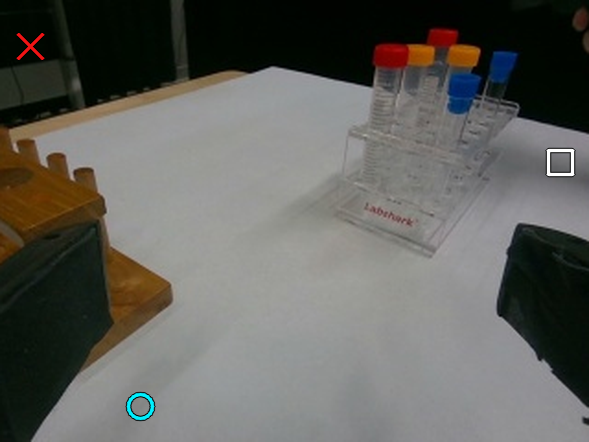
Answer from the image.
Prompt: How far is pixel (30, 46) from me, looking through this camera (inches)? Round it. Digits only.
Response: 68

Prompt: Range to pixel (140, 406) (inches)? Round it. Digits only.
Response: 7

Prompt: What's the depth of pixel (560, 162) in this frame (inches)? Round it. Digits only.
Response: 17

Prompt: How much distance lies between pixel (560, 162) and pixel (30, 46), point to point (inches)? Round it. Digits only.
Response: 83

